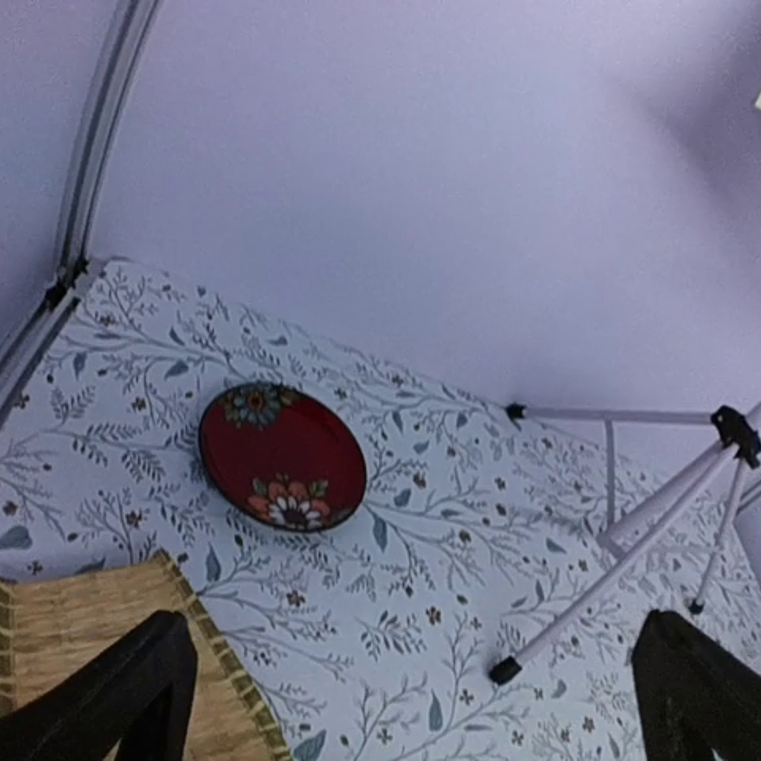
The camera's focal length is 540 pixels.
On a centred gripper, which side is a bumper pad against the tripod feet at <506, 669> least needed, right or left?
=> Left
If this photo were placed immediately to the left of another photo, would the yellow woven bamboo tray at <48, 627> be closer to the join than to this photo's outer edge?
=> No
